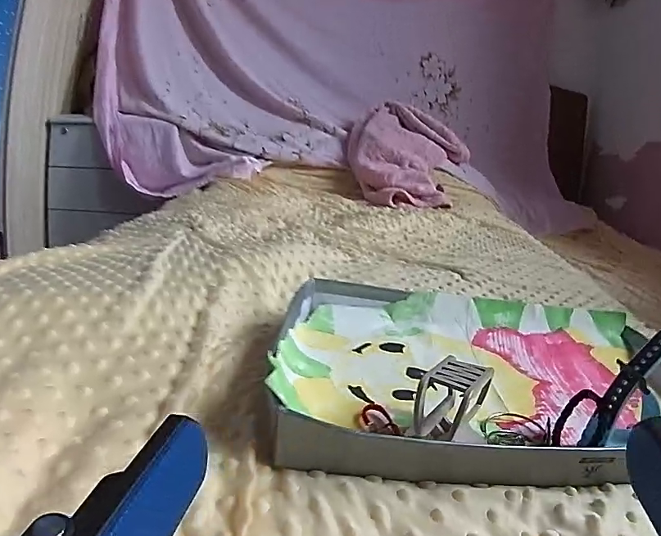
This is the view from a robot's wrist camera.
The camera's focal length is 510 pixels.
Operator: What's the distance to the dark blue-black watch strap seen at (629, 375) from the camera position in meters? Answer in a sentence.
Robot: I'd estimate 0.26 m.
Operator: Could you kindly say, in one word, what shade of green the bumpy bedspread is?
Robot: Yellow
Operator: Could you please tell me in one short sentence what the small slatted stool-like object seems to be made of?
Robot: It seems to be made of wood.
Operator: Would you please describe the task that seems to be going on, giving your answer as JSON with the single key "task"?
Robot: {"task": "picking up or placing small items in a shallow box"}
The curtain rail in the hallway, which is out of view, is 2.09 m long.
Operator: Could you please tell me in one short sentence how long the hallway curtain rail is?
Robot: The hallway curtain rail is 2.09 m long.
